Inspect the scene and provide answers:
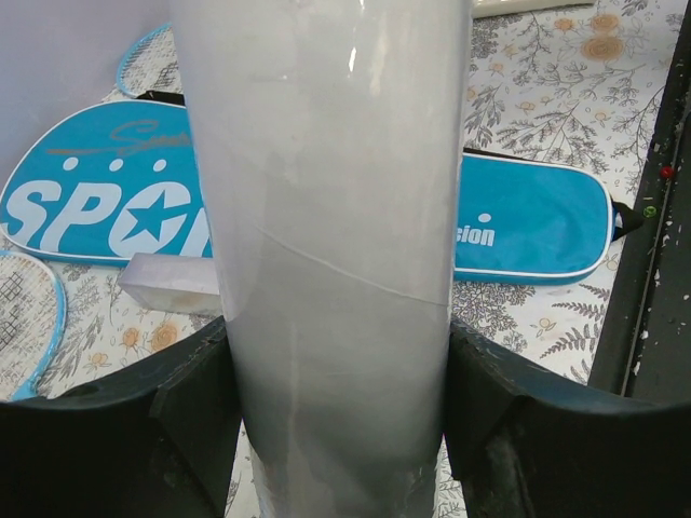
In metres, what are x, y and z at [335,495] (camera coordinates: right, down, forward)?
(-0.003, 0.059, 0.106)

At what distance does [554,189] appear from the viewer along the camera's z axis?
346mm

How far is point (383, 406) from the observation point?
97mm

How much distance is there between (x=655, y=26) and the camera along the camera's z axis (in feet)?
1.42

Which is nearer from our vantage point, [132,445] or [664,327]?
[132,445]

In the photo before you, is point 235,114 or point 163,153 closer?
point 235,114

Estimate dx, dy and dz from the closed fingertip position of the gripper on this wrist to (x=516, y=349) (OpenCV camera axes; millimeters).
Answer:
(131, 46, 171)

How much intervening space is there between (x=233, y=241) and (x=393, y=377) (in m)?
0.05

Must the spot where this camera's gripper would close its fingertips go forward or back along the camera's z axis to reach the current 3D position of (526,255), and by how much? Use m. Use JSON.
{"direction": "forward", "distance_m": 0.182}

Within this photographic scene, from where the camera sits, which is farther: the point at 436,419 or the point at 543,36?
the point at 543,36

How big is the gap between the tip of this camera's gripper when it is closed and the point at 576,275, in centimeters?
24.4

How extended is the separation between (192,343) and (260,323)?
2.5 centimetres

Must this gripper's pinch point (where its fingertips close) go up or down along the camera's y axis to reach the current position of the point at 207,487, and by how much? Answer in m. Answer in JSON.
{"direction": "down", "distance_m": 0.034}

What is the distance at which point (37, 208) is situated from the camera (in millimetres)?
510

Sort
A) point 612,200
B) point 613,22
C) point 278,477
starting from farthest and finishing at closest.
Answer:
point 613,22, point 612,200, point 278,477

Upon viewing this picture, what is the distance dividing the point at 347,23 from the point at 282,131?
20 mm

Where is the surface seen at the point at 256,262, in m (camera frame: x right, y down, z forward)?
(-0.018, 0.000, 0.086)

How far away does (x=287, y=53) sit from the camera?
0.226 ft

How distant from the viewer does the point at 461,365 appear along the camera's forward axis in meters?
0.11

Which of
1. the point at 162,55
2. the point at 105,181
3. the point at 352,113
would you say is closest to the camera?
the point at 352,113

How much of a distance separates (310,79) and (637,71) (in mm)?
478

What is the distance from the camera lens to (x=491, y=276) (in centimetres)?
33.8

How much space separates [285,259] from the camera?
8.3 cm

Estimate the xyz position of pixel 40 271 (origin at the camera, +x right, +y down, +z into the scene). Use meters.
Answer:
(-0.356, 0.010, 0.484)

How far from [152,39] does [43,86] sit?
18.6 cm

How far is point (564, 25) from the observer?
46.6 cm

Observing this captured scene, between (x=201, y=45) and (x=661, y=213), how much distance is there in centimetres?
39.1
